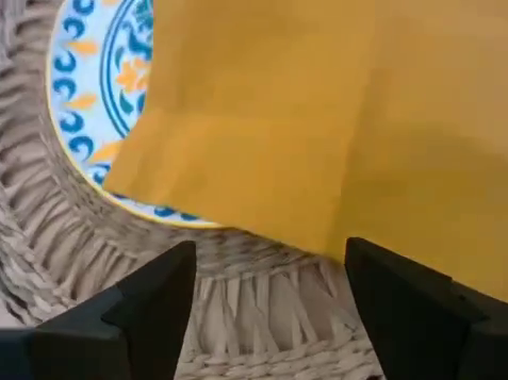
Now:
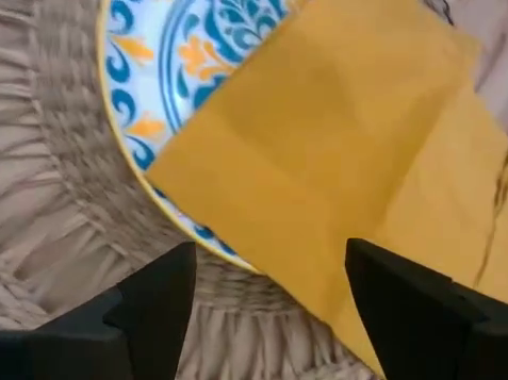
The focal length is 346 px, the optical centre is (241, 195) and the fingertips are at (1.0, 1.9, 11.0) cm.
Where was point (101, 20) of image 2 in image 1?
[49, 98]
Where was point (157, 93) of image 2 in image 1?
[108, 122]
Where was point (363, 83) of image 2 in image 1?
out of view
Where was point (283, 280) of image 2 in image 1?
[276, 233]
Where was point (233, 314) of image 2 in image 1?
[247, 279]
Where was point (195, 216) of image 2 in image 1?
[158, 203]
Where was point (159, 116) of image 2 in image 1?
[114, 138]
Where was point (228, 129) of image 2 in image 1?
[173, 114]
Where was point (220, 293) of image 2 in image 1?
[226, 262]
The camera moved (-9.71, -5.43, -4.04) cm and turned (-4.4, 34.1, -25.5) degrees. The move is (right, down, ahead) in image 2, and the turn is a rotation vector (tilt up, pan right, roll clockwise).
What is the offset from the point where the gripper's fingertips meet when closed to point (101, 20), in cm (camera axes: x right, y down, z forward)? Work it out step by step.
Match in image 1: (49, 98)
Lens distortion: small
Corrected for the turn = (49, 98) rotated by (4.4, -34.1, 25.5) degrees = (-286, -233)
Shift in x = -286 - 101 = -387 px
Pixels from centre = -286 - 241 = -527 px
Depth = (focal length · move right - pixels from centre · move ahead) / shift = (346 · (-9.71) - (-527) · (-4.04)) / (-387) = (-3359.66 - 2129.08) / (-387) = -5488.74 / (-387) = 14.2 cm
Right of the camera = (x - centre x) · depth / focal length = (101 - 241) · 14.2 / 346 = -5.7 cm
Down from the camera = (y - centre y) · depth / focal length = (20 - 195) · 14.2 / 346 = -7.2 cm
From the fingertips = (right, down, depth) - fingertips = (-5.7, -7.2, 14.2) - (1.0, 1.9, 11.0) = (-6.7, -9.1, 3.2) cm
Would the fingertips close on that exact spot? no
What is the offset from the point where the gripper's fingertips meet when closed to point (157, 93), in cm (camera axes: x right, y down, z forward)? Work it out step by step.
Match in image 1: (108, 122)
Lens distortion: small
Corrected for the turn = (108, 122) rotated by (4.4, -34.1, 25.5) degrees = (-156, -100)
Shift in x = -156 - 157 = -313 px
Pixels from centre = -156 - 241 = -397 px
Depth = (focal length · move right - pixels from centre · move ahead) / shift = (346 · (-9.71) - (-397) · (-4.04)) / (-313) = (-3359.66 - 1603.88) / (-313) = -4963.54 / (-313) = 15.9 cm
Right of the camera = (x - centre x) · depth / focal length = (157 - 241) · 15.9 / 346 = -3.9 cm
Down from the camera = (y - centre y) · depth / focal length = (93 - 195) · 15.9 / 346 = -4.7 cm
From the fingertips = (right, down, depth) - fingertips = (-3.9, -4.7, 15.9) - (1.0, 1.9, 11.0) = (-4.9, -6.6, 4.9) cm
Would the fingertips close on that exact spot? no
